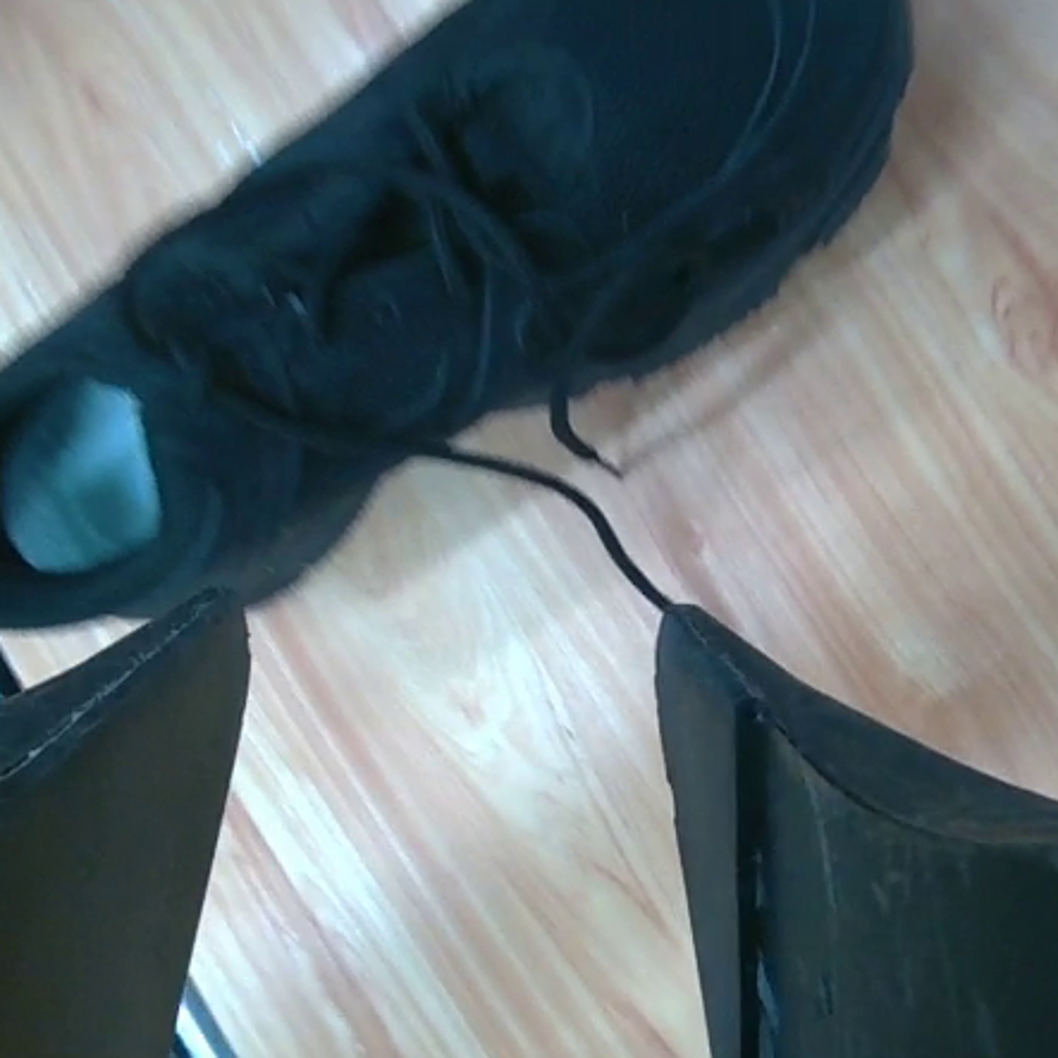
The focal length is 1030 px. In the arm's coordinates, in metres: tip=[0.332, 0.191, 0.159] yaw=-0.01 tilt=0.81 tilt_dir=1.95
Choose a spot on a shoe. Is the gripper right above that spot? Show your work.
Shoe: pixel (579, 175)
Going straight down, the gripper lands at: (673, 489)
Error right in the picture ≈ -0.003 m
Error up in the picture ≈ 0.073 m
Picture right, in the arm's axes = (cos(yaw), sin(yaw)) = (cos(-0.01), sin(-0.01)) = (1.000, -0.010)
Picture up, in the arm's axes = (-sin(yaw), cos(yaw)) = (0.010, 1.000)
Move = error right × picture right + error up × picture up = -0.003 × (1.000, -0.010) + 0.073 × (0.010, 1.000) = (-0.002, 0.073) m
Target = tip + move = (0.332, 0.191) + (-0.002, 0.073) = (0.330, 0.264) m
Distance to move = √((-0.002)² + 0.073²) = 0.073 m
Lined up (within 0.02 m)? 0.073 ≥ 0.02, so no
